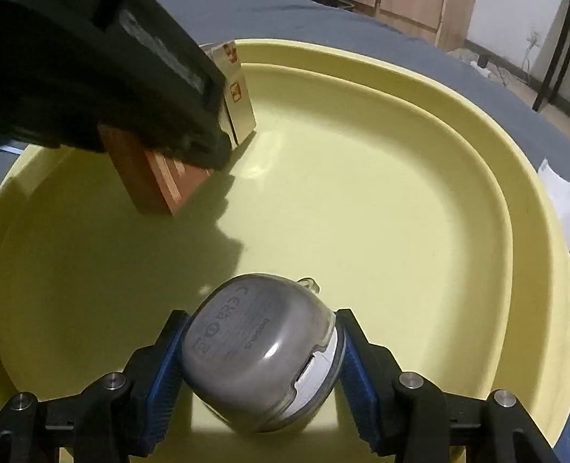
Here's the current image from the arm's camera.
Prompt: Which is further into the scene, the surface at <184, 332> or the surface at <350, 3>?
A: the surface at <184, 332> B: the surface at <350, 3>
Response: B

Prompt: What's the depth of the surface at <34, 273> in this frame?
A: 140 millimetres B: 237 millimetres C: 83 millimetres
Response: A

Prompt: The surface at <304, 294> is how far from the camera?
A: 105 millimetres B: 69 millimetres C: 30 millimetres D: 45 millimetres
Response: A

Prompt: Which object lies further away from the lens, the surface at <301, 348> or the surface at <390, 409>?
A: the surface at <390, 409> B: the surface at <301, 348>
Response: B

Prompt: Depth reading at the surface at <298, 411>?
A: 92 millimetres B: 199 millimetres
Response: A

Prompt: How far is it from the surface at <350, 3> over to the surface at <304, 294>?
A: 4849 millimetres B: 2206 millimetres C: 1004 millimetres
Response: B

